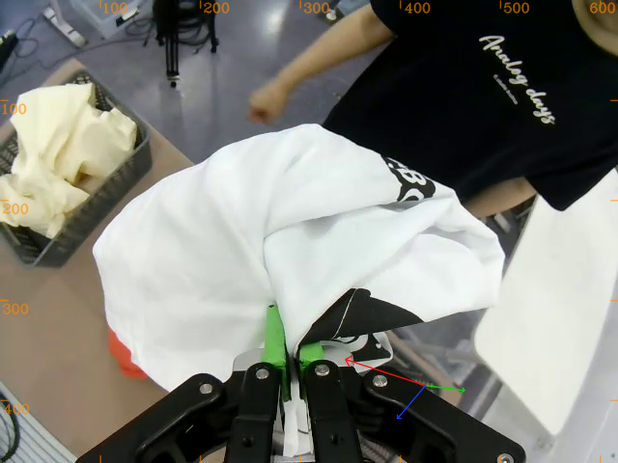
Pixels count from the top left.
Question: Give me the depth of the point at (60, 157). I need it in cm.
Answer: 42.4cm.

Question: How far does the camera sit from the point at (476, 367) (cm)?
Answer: Roughly 175.1cm from the viewpoint.

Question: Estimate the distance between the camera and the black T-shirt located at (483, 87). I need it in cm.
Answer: It's about 39.7cm away.

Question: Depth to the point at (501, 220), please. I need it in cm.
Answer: Depth: 193.5cm.

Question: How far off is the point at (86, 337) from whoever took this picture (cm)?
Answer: That's 52.8cm.

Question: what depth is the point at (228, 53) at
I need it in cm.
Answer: 163.9cm.

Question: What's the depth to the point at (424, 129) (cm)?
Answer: 51.3cm, roughly.

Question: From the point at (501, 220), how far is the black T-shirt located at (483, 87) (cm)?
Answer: Approximately 180.7cm.

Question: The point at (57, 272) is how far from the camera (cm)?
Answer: Somewhere near 53.0cm.

